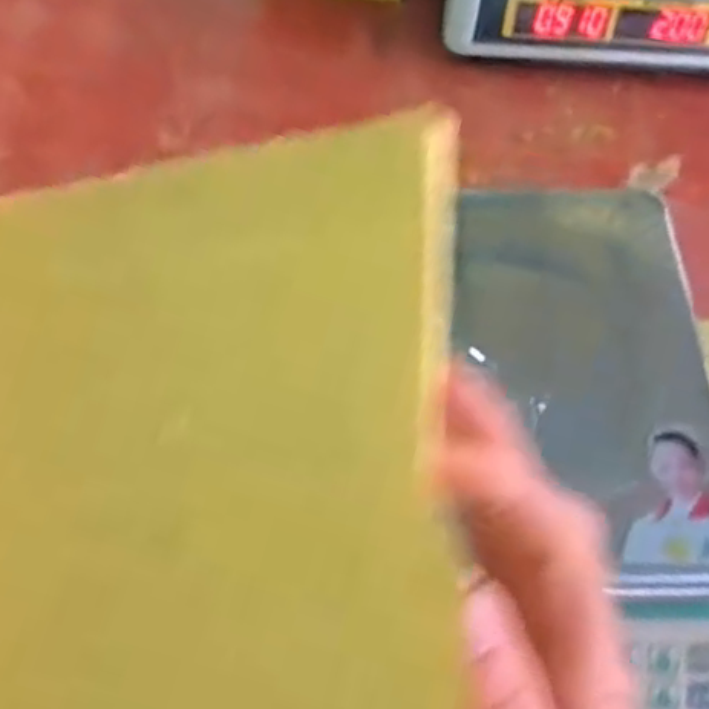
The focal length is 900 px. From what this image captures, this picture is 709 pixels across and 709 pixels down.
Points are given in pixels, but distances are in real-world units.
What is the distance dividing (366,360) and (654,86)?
0.578 meters

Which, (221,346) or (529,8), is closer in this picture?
(221,346)

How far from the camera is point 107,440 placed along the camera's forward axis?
214 mm

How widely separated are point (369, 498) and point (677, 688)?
11.08 inches

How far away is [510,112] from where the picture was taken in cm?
67.6

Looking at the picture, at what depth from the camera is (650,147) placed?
0.672 meters

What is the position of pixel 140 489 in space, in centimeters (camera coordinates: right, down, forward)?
(-5.1, 3.2, 21.2)

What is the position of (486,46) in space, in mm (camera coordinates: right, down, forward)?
(97, -230, 677)

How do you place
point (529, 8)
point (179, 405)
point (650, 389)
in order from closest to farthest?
1. point (179, 405)
2. point (650, 389)
3. point (529, 8)

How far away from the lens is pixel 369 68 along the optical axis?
2.324ft

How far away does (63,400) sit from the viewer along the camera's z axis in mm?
217

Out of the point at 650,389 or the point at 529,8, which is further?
the point at 529,8

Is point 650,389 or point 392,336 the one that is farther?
point 650,389

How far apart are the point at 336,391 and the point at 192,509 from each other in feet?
0.146

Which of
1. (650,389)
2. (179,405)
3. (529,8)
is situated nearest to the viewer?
(179,405)

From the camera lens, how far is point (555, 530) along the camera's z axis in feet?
0.778

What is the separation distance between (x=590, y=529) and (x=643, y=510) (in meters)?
0.194

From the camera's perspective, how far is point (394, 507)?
0.216 metres

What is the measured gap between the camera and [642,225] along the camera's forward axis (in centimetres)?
50.4

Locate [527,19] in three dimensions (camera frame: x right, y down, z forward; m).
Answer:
(0.125, -0.244, 0.660)

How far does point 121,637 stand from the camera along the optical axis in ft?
0.683

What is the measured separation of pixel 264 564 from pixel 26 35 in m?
0.625

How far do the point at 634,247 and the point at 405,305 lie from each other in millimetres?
314
